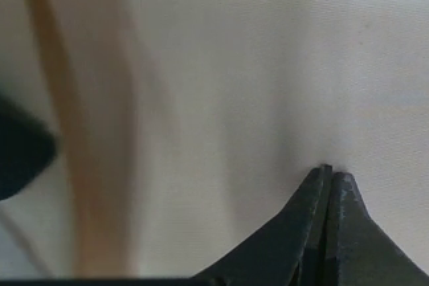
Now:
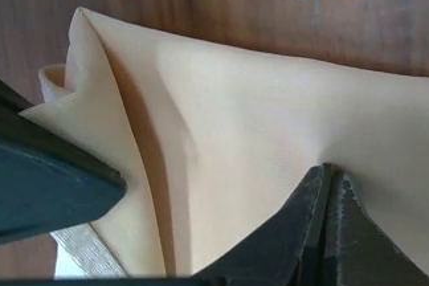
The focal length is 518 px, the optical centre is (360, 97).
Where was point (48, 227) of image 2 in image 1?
moved
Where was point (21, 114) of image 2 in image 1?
moved
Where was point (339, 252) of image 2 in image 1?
on the gripper
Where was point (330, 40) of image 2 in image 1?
out of view
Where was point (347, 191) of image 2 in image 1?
on the gripper
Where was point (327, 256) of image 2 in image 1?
on the gripper
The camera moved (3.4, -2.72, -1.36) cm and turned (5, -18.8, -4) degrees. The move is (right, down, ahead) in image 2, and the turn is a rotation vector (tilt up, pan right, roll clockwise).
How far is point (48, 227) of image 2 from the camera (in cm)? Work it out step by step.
Match in image 1: it moved, so can't triangulate
Estimated depth ~ 12.5 cm
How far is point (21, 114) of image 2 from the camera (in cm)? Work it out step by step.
Match in image 1: it moved, so can't triangulate
Estimated depth ~ 12.1 cm
